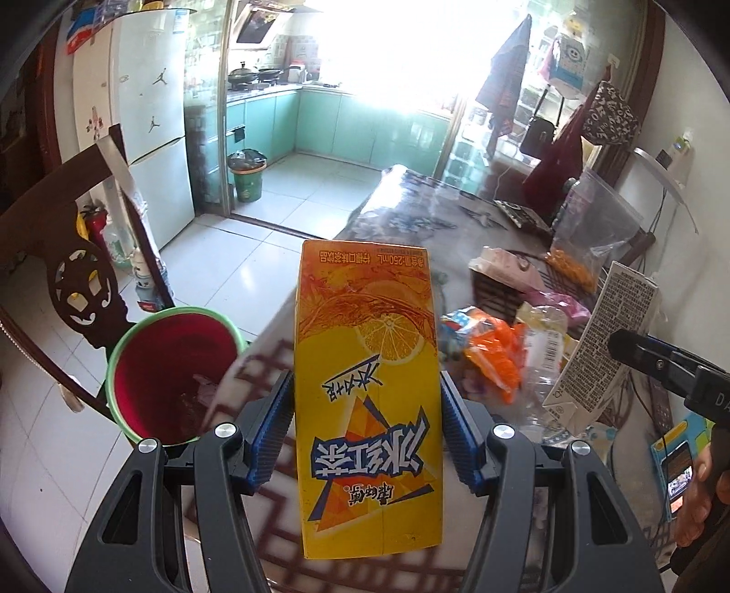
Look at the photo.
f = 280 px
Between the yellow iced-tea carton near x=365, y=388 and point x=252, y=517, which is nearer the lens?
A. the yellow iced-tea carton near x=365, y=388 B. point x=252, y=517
A.
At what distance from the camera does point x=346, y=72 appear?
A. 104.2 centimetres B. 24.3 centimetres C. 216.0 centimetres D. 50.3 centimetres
C.
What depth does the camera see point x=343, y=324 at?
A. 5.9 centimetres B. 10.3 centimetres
B.
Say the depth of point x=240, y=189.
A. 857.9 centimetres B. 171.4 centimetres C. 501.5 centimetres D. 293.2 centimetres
B.
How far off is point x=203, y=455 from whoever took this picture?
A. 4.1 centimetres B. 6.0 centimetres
B.
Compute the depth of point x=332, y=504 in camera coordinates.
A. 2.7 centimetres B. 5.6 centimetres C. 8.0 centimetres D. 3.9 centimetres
C.
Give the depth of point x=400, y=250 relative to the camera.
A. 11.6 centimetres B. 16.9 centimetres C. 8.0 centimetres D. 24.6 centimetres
A.
